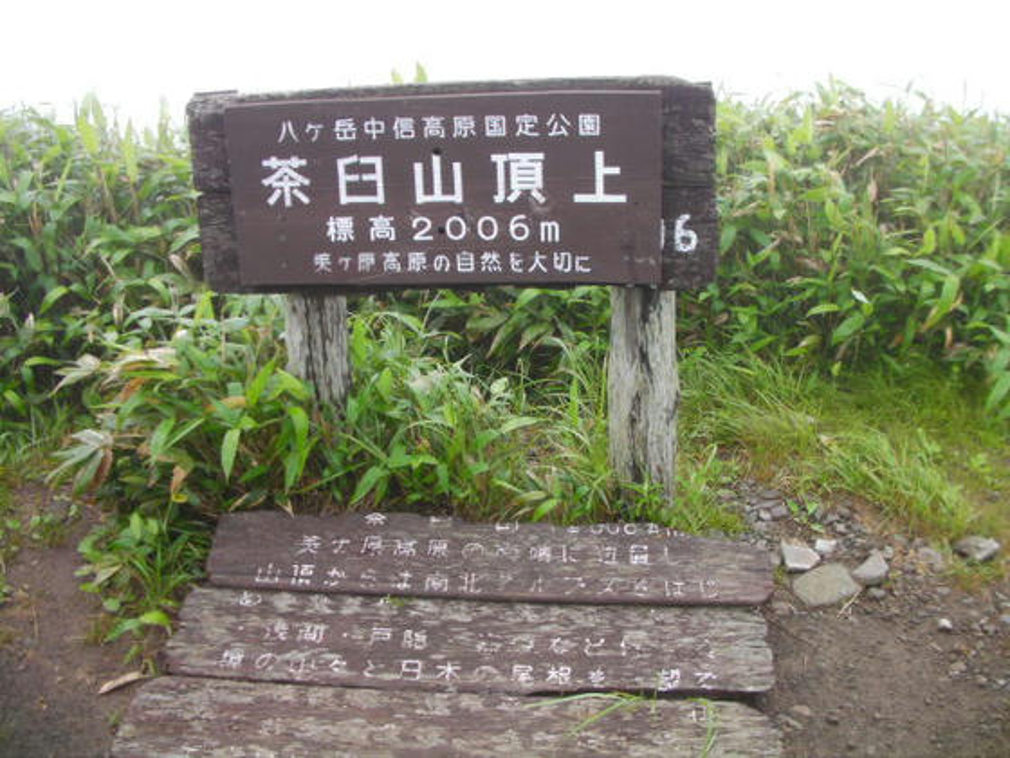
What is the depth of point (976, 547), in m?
3.715
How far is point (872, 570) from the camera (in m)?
3.646
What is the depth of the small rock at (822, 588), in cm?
362.1
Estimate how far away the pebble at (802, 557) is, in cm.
371.9
